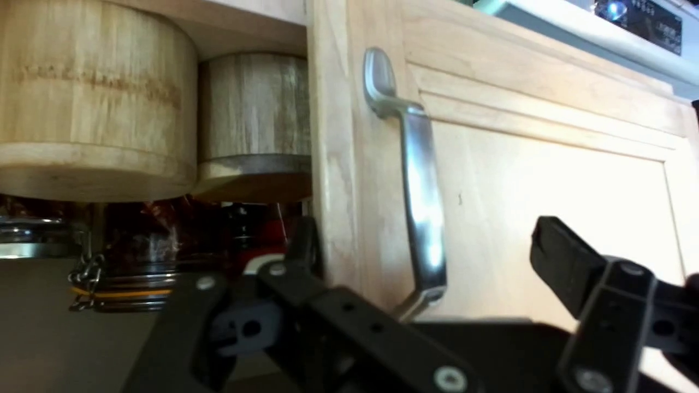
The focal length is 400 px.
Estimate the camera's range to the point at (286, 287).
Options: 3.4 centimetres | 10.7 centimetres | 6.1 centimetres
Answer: 10.7 centimetres
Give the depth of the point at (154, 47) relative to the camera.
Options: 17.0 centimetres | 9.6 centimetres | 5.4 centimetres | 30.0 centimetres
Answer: 17.0 centimetres
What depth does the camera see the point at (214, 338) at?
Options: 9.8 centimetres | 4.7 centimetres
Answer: 9.8 centimetres
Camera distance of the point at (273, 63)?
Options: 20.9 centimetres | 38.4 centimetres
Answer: 20.9 centimetres
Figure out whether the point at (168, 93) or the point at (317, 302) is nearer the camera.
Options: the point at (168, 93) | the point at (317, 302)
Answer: the point at (317, 302)
